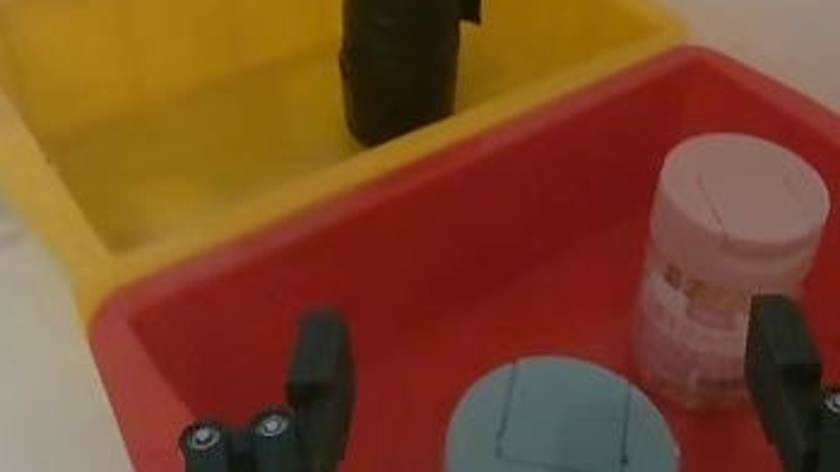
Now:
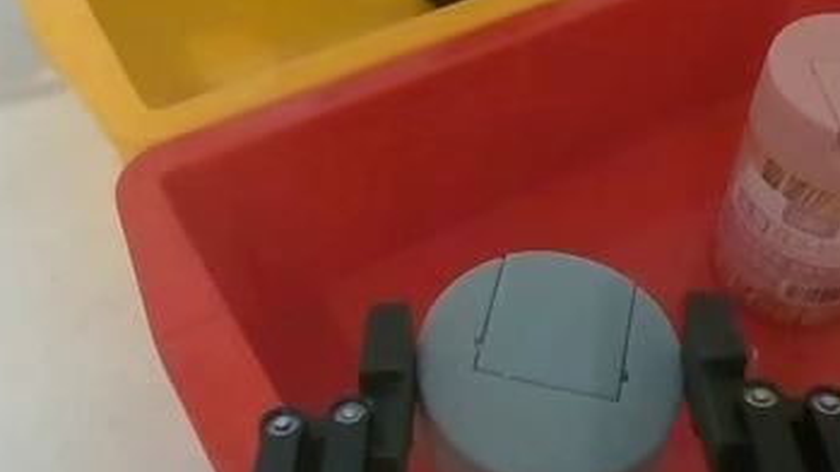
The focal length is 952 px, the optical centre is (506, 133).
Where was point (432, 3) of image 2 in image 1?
[363, 144]
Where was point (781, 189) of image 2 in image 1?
[682, 289]
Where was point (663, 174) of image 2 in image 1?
[581, 285]
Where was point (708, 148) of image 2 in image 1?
[621, 259]
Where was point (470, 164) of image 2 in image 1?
[406, 288]
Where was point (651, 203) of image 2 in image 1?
[572, 312]
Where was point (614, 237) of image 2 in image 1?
[542, 345]
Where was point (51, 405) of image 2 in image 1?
out of view
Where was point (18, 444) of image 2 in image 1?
out of view
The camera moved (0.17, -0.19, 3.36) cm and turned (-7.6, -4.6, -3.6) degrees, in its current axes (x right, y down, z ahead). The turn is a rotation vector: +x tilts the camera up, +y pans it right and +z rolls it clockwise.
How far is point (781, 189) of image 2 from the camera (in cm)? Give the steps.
Match in image 1: (682, 289)
Lens distortion: small
Without the rotation = (682, 289) rotated by (7.6, 4.6, 3.6) degrees = (753, 176)
Shift in x = 753 - 781 = -28 px
Pixels from centre = 753 - 506 = 247 px
Depth = (focal length × move right - pixels from centre × move ahead) / shift = (952 × 0.17 - 247 × 3.36) / (-28) = (161.84 - 829.92) / (-28) = -668.08 / (-28) = 23.9 cm
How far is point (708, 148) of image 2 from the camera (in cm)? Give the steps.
Match in image 1: (621, 259)
Lens distortion: small
Without the rotation = (621, 259) rotated by (7.6, 4.6, 3.6) degrees = (694, 142)
Shift in x = 694 - 708 = -14 px
Pixels from centre = 694 - 506 = 188 px
Depth = (focal length × move right - pixels from centre × move ahead) / shift = (952 × 0.17 - 188 × 3.36) / (-14) = (161.84 - 631.68) / (-14) = -469.84 / (-14) = 33.6 cm
